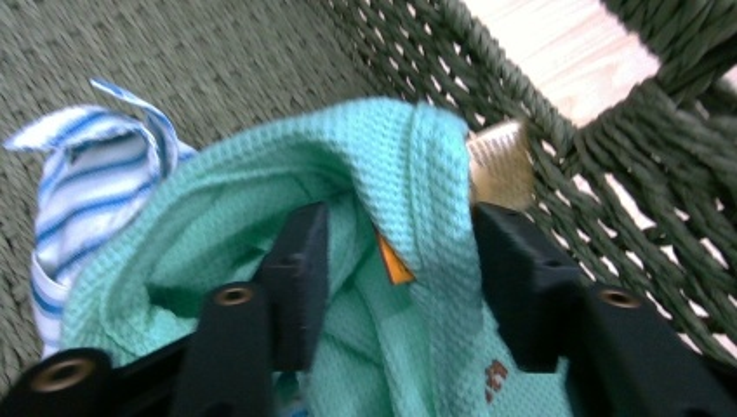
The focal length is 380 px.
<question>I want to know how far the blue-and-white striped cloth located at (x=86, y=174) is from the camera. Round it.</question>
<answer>0.14 m</answer>
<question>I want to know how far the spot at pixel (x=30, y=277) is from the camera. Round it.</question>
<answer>0.13 m</answer>
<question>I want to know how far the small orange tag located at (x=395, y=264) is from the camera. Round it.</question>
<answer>0.09 m</answer>
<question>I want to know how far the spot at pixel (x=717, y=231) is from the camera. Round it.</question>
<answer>0.08 m</answer>
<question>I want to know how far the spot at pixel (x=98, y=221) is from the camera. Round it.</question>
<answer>0.14 m</answer>
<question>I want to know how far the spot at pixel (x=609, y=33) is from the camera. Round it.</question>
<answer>0.22 m</answer>
